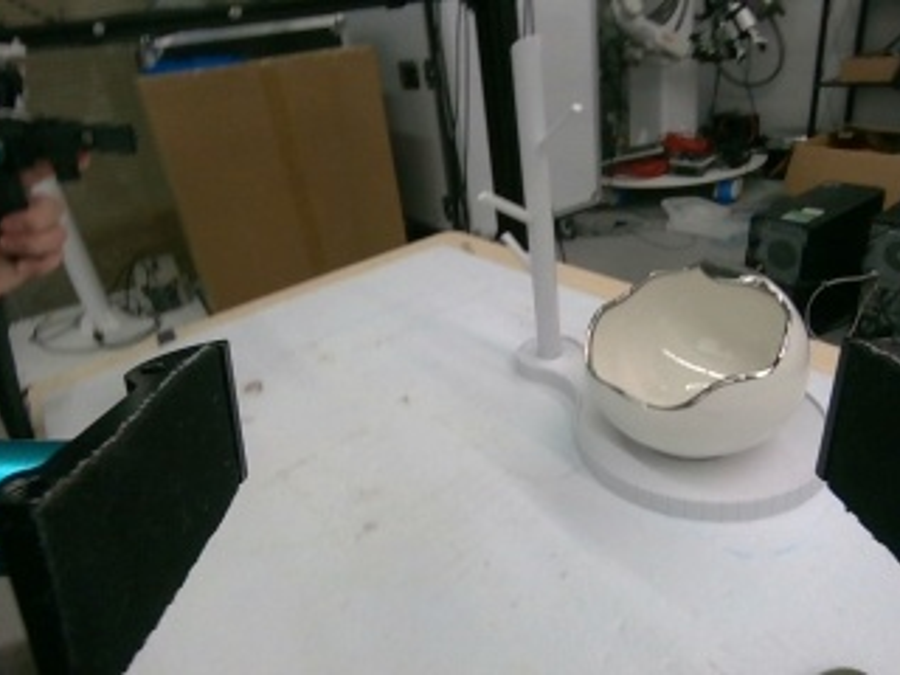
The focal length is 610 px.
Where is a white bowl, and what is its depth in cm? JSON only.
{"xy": [698, 341], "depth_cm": 41.6}
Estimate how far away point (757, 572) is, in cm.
32.3
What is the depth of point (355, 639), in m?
0.32
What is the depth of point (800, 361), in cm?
34.6
